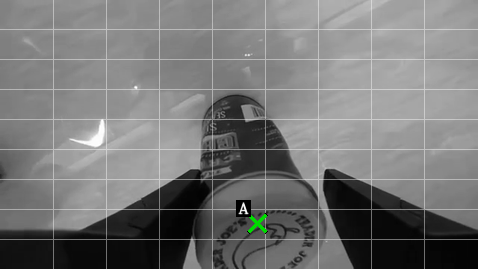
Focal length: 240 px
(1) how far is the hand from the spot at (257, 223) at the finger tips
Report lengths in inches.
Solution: About 1.2 inches
